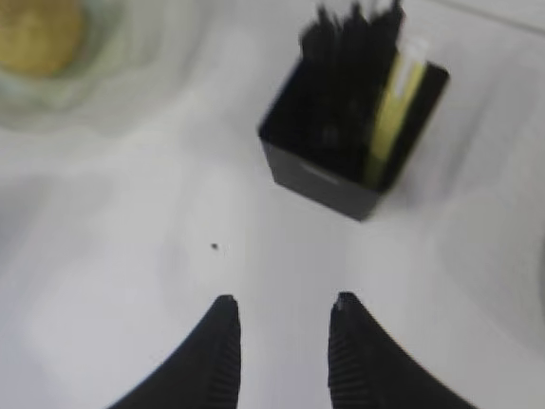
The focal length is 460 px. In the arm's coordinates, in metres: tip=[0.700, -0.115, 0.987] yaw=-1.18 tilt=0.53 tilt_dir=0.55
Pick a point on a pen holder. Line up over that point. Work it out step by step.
Pen holder: pixel (298, 171)
Where the gripper would land: (305, 274)
Error right in the image ≈ -0.001 m
Error up in the image ≈ 0.061 m
Image right, in the arm's axes = (cos(yaw), sin(yaw)) = (cos(-1.18), sin(-1.18)) = (0.381, -0.925)
Image up, in the arm's axes = (-sin(yaw), cos(yaw)) = (0.925, 0.381)
Move = error right × image right + error up × image up = -0.001 × (0.381, -0.925) + 0.061 × (0.925, 0.381) = (0.056, 0.024) m
Target = tip + move = (0.700, -0.115) + (0.056, 0.024) = (0.756, -0.091) m
Distance to move = √(0.056² + 0.024²) = 0.061 m
Lined up before moving (within 0.02 m)? 0.061 ≥ 0.02, so no
